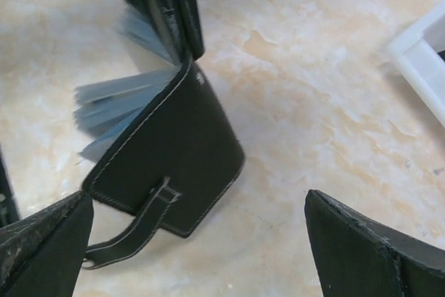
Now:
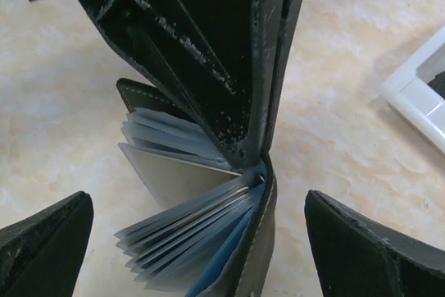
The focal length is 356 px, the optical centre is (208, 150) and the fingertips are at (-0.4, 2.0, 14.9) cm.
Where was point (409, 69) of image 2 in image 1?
[415, 31]
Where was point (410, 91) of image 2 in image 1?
[414, 54]
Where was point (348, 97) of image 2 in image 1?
[359, 57]
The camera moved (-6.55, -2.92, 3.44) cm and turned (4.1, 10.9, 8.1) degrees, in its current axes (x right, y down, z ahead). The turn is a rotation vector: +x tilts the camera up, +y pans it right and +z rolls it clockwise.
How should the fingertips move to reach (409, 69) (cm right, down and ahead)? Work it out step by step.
In image 1: (415, 31)
Lens distortion: small
Corrected for the turn = (415, 31) rotated by (-4.1, -10.9, -8.1) degrees = (315, 46)
Disparity in x = 315 - 409 = -94 px
Pixels from centre = 315 - 208 = 107 px
Depth = (focal length · move right - pixels from centre · move ahead) / disparity = (356 · (-6.55) - 107 · 3.44) / (-94) = (-2331.8 - 368.08) / (-94) = -2699.88 / (-94) = 28.7 cm
Right of the camera ≈ 16.4 cm
Down from the camera ≈ -6.6 cm
From the fingertips = (right, down, depth) - fingertips = (16.4, -6.6, 28.7) - (-0.4, 2.0, 14.9) = (16.8, -8.6, 13.8) cm
Between the fingers? no
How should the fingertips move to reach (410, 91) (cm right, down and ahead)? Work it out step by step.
In image 1: (414, 54)
Lens distortion: small
Corrected for the turn = (414, 54) rotated by (-4.1, -10.9, -8.1) degrees = (317, 67)
Disparity in x = 317 - 410 = -93 px
Pixels from centre = 317 - 208 = 109 px
Depth = (focal length · move right - pixels from centre · move ahead) / disparity = (356 · (-6.55) - 109 · 3.44) / (-93) = (-2331.8 - 374.96) / (-93) = -2706.76 / (-93) = 29.1 cm
Right of the camera ≈ 16.8 cm
Down from the camera ≈ -4.8 cm
From the fingertips = (right, down, depth) - fingertips = (16.8, -4.8, 29.1) - (-0.4, 2.0, 14.9) = (17.2, -6.8, 14.2) cm
Between the fingers? no
